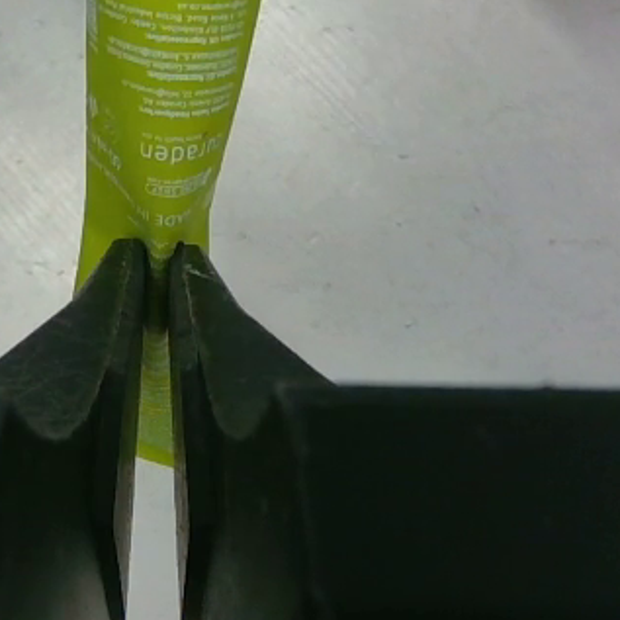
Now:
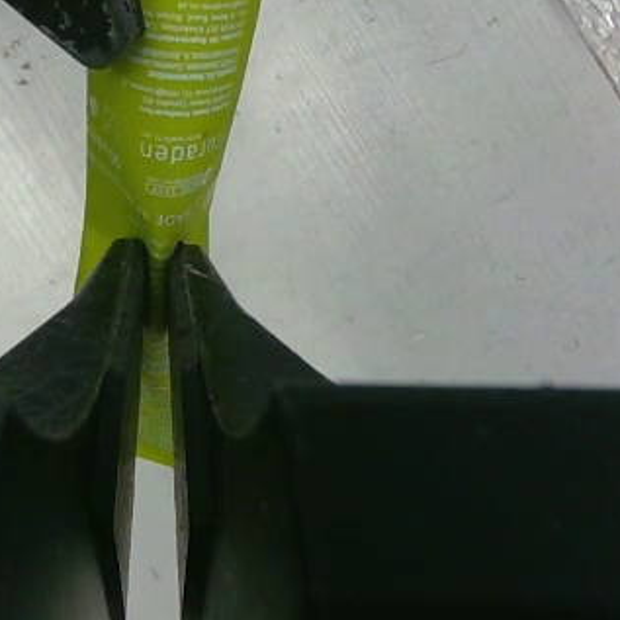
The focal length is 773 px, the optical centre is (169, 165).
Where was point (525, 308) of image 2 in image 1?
[416, 185]
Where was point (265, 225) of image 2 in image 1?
hidden
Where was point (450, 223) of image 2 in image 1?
[321, 117]
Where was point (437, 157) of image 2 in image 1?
[292, 52]
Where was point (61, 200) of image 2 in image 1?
out of view
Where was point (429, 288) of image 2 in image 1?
[315, 188]
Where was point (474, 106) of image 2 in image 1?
out of view
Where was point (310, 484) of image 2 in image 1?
on the gripper
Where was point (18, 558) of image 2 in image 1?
on the gripper
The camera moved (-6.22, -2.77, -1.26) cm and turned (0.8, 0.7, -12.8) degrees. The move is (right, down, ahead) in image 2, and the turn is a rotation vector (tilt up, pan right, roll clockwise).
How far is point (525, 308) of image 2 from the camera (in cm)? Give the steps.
Same point in image 1: (416, 185)
Lens distortion: small
Without the rotation = (416, 185) rotated by (-0.8, -0.7, 12.8) degrees = (394, 249)
Disparity in x = 394 - 525 = -131 px
Pixels from centre = 394 - 169 = 225 px
Depth = (focal length * move right - pixels from centre * move ahead) / disparity = (773 * (-6.22) - 225 * (-1.26)) / (-131) = (-4808.06 - (-283.5)) / (-131) = -4524.56 / (-131) = 34.5 cm
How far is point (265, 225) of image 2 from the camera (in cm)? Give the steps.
Same point in image 1: hidden, so can't triangulate
Depth: about 35.5 cm
